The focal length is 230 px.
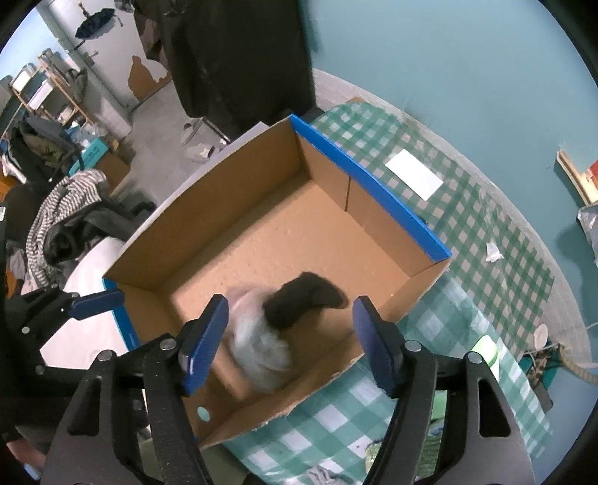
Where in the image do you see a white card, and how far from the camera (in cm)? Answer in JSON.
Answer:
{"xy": [412, 174], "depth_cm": 68.3}

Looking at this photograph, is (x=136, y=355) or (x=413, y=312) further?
(x=413, y=312)

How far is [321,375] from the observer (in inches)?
6.95

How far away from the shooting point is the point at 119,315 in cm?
19.9

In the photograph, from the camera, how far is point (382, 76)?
63.8cm

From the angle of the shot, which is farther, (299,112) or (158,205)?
(158,205)

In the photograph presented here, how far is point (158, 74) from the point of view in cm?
178.8

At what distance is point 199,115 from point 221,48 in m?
0.45

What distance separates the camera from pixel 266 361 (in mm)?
225

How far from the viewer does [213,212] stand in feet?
0.94

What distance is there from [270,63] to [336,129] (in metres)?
0.40

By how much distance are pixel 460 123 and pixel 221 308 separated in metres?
0.84

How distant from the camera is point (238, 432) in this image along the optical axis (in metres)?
0.14

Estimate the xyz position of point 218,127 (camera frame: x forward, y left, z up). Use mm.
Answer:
(1142, 397, 645)

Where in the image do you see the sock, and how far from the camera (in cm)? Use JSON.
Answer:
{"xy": [302, 302], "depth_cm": 25.4}

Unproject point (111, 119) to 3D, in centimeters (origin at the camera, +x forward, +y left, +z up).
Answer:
(143.4, 165.5, 114.0)

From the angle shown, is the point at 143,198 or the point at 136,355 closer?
the point at 136,355

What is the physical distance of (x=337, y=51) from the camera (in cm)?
68.3

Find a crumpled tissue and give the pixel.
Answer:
(493, 253)

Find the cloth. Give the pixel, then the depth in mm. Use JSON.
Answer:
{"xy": [257, 339], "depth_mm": 231}

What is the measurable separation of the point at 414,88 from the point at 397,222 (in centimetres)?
71.4

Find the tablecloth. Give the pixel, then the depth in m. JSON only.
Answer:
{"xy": [467, 231], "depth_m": 0.575}
